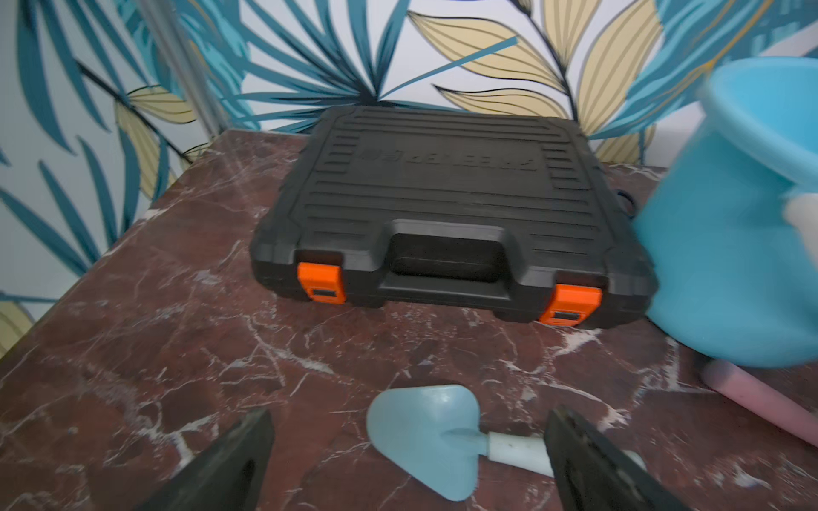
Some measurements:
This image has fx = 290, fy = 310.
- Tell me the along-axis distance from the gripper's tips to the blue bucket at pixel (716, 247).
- 13.5 centimetres from the fingertips.
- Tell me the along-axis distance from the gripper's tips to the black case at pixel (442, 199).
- 22.3 centimetres from the fingertips.
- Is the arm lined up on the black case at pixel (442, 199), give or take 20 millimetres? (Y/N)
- N
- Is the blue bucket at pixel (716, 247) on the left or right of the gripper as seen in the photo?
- Looks like right.
